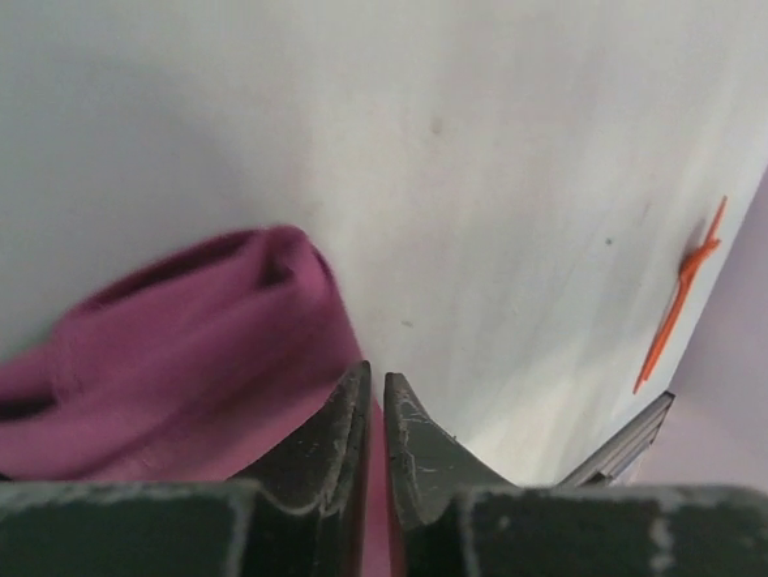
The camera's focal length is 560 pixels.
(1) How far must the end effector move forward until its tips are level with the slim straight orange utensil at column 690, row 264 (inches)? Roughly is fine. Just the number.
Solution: 11
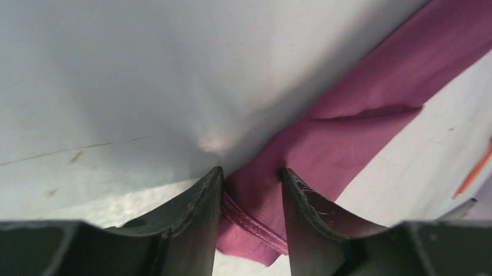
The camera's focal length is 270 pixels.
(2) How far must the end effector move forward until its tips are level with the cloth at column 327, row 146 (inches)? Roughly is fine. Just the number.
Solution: 1
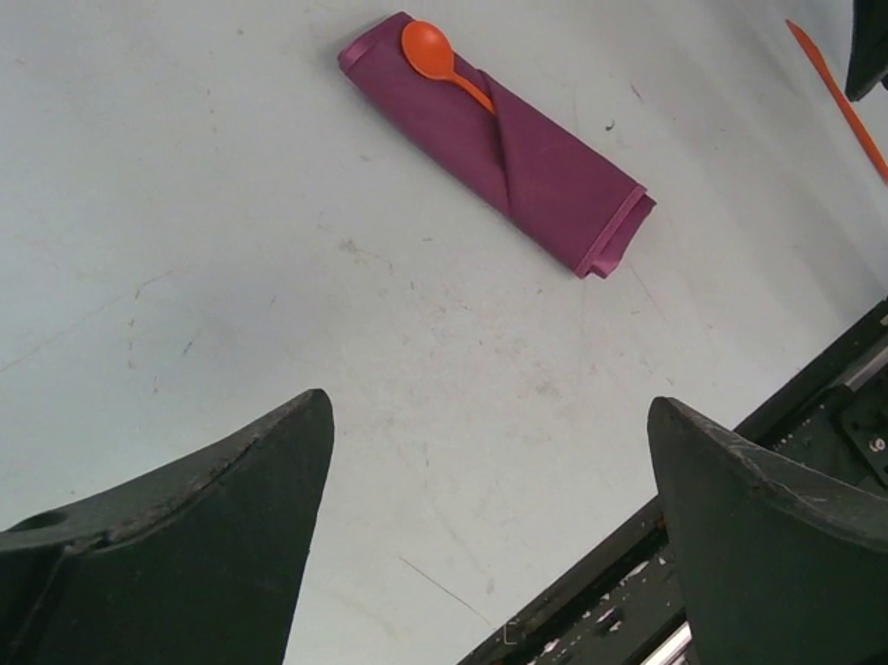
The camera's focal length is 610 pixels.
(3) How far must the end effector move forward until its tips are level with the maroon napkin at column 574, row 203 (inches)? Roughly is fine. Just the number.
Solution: 11
